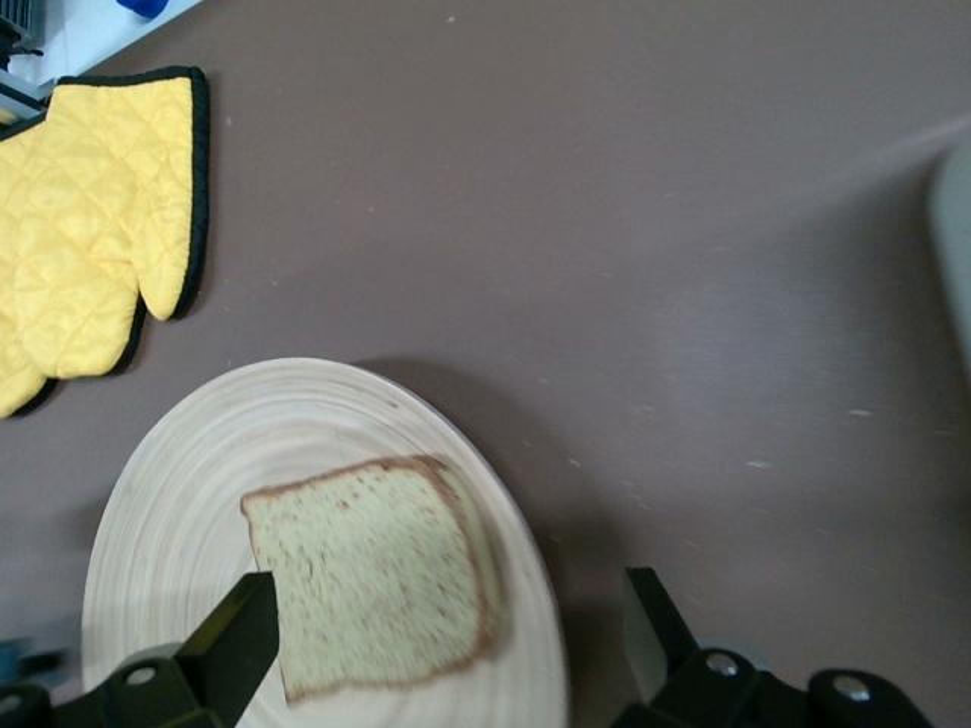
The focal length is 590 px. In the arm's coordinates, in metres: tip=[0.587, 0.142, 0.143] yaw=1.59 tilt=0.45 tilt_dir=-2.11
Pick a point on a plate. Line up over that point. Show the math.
Plate: pixel (278, 420)
Where the gripper would land: (574, 514)
Gap right in the image ≈ -0.165 m
Gap up in the image ≈ 0.051 m
Image right, in the arm's axes = (cos(yaw), sin(yaw)) = (cos(1.59), sin(1.59)) = (-0.019, 1.000)
Image up, in the arm's axes = (-sin(yaw), cos(yaw)) = (-1.000, -0.019)
Move = gap right * image right + gap up * image up = -0.165 * (-0.019, 1.000) + 0.051 * (-1.000, -0.019) = (-0.048, -0.166) m
Goal = tip + move = (0.587, 0.142) + (-0.048, -0.166) = (0.539, -0.024) m
Distance to move = sqrt((-0.048)^2 + (-0.166)^2) = 0.173 m
Lined up to begin with (within 0.02 m)? 0.173 >= 0.02, so no
